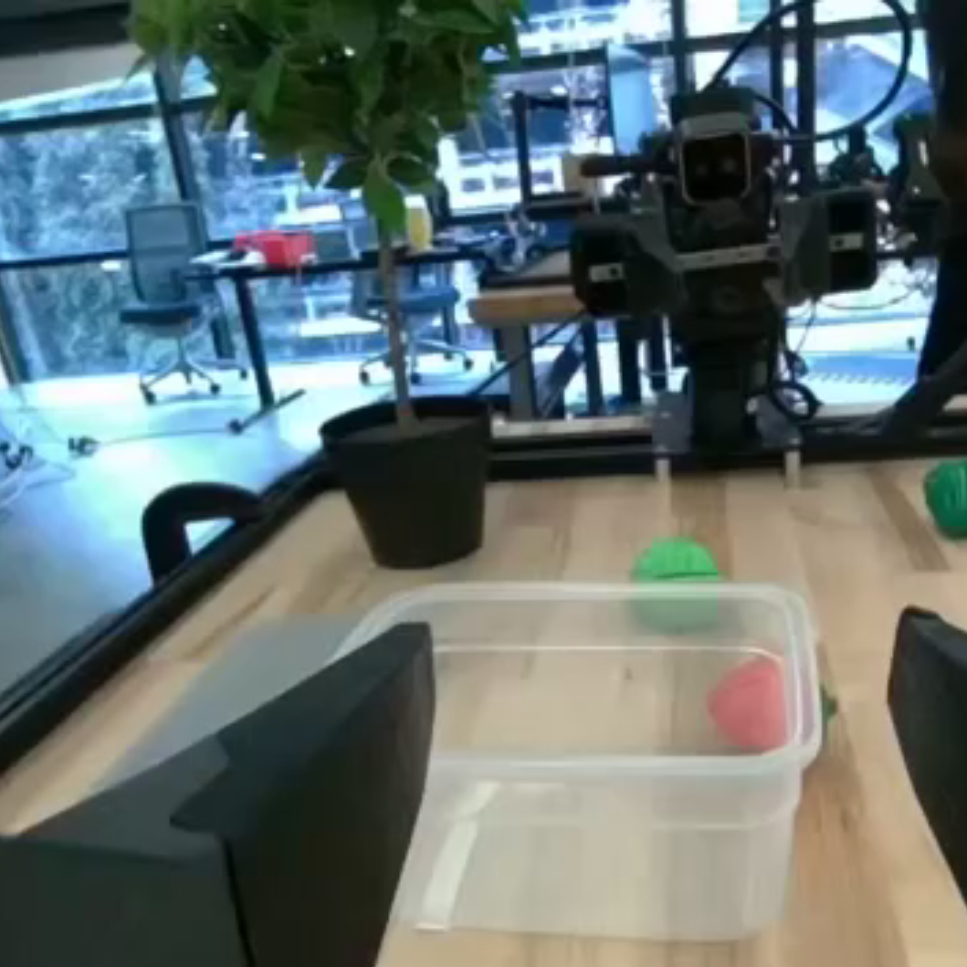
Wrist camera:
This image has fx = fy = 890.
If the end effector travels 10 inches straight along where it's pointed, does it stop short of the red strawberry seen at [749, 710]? Nope.
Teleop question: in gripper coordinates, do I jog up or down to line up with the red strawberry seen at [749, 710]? Down.
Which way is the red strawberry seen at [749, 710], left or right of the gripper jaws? Right.
